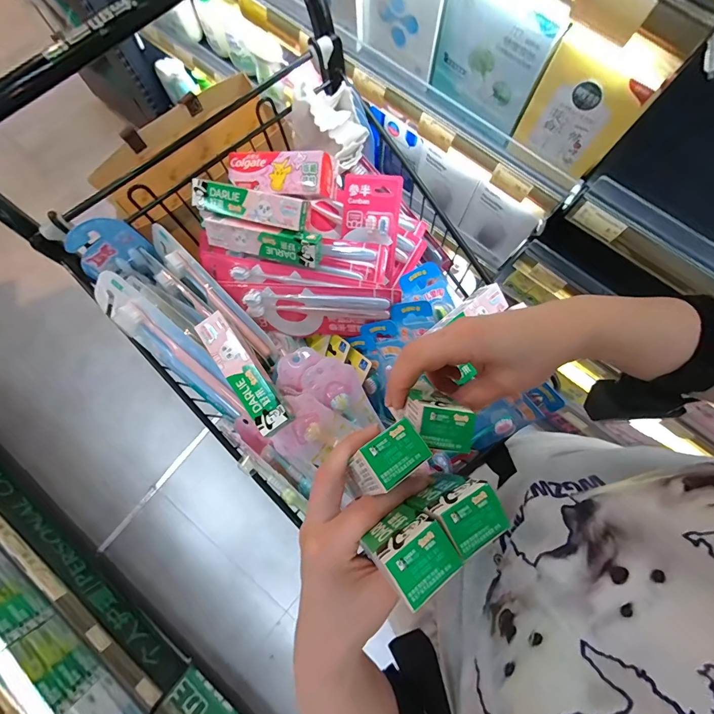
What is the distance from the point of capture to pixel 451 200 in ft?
2.509

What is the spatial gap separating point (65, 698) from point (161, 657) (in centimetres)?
28.9

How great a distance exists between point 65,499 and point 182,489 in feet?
1.558

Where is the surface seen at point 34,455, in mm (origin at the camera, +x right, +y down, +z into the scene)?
(-1254, 385, 1440)

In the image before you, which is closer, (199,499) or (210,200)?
(210,200)

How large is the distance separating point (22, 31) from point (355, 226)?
247.9cm

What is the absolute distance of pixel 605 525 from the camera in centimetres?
25.7

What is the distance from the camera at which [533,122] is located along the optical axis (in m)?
0.510

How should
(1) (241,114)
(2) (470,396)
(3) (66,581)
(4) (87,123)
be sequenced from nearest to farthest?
(2) (470,396) → (1) (241,114) → (3) (66,581) → (4) (87,123)

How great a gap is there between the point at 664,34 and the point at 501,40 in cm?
18.4

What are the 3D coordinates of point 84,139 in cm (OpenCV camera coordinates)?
(-139.3, -111.3, 189.5)

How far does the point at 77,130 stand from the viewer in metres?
1.859

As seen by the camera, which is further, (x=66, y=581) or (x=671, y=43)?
(x=66, y=581)

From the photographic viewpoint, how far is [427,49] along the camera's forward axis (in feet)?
1.756

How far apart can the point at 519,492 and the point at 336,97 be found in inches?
20.19

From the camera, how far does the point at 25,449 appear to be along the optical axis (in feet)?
4.753

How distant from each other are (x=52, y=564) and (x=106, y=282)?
1.213 m

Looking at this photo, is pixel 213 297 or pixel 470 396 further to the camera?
pixel 213 297

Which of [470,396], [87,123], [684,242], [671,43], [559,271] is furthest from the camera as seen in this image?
[87,123]

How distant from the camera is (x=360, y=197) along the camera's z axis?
49.1 cm

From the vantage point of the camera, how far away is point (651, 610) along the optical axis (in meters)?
0.214

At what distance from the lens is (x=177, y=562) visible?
1369 millimetres

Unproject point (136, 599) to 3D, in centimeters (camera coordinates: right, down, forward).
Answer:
(-76.2, 83.9, 127.8)
